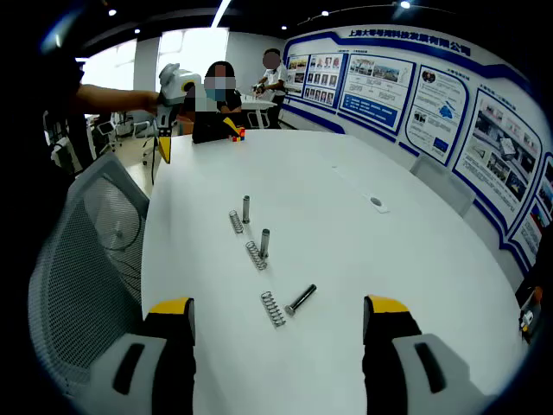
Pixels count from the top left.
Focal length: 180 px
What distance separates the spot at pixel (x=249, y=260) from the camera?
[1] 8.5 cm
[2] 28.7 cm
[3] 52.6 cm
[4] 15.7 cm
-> 2
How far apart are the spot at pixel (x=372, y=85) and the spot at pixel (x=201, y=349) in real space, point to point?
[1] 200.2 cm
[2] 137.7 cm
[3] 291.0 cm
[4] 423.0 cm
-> 3
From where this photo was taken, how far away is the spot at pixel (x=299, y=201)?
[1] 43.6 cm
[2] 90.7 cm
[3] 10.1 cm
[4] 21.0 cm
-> 1
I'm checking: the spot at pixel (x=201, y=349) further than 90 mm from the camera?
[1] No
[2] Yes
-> 2
